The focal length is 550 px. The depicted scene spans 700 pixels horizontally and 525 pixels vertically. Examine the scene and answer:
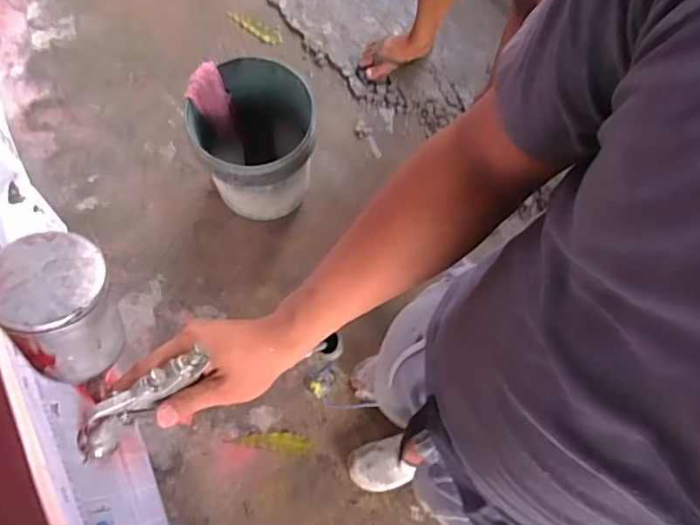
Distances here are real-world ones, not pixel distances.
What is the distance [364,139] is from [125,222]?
754 mm

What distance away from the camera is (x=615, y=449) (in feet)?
1.015

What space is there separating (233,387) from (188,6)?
1.784 m

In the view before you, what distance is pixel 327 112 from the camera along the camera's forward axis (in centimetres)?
174.1

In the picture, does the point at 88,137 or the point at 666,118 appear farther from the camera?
the point at 88,137

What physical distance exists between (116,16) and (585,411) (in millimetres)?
2001

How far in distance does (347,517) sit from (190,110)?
1.051 metres

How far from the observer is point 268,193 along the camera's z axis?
149.3cm

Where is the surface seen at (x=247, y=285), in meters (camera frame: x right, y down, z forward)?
(-0.290, 0.066, 1.556)

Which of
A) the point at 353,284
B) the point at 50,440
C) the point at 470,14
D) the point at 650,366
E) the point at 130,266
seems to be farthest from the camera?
the point at 470,14

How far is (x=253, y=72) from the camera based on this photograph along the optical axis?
1.406 meters

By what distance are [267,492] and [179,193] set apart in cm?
87.3

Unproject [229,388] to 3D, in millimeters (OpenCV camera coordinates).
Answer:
(-98, 102, 439)

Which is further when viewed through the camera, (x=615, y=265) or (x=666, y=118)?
(x=615, y=265)

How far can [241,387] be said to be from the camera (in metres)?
0.442

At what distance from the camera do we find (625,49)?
0.885ft

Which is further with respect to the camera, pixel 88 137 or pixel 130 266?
pixel 88 137

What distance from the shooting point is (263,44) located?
72.44 inches

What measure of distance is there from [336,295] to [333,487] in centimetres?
104.7

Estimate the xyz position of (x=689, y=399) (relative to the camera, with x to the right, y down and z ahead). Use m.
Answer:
(0.160, 0.065, 0.262)

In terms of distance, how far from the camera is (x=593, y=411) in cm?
31.8

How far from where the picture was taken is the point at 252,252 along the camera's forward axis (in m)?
1.585

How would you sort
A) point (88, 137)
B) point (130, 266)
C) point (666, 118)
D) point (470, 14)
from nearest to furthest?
point (666, 118) < point (130, 266) < point (88, 137) < point (470, 14)
